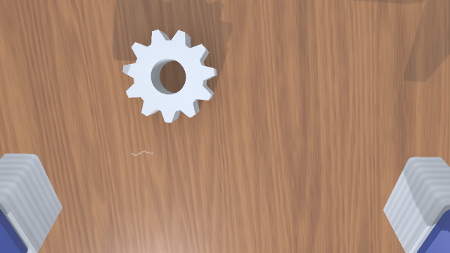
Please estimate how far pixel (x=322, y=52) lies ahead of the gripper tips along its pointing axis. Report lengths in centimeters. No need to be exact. 5cm
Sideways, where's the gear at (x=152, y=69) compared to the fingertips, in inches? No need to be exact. 1in to the left
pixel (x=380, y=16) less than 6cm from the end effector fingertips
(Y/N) N
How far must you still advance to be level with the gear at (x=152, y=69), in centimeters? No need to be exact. 4cm
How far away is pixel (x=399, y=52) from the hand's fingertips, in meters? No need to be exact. 0.09m
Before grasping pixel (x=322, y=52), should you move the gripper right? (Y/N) Y
